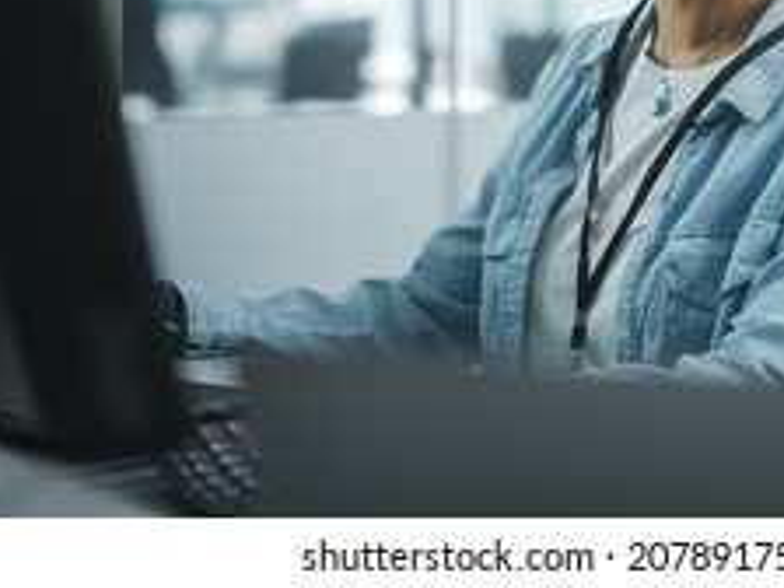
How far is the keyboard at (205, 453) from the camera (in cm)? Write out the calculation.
Edges: (214, 404), (214, 516)
Actual size: about 6.8 cm
Size in the image = 516 - 404 = 112 px
Focal length: about 1490 px
Distance = focal length * actual size / size in the image = 1490 * 6.8 / 112 = 90.5 cm
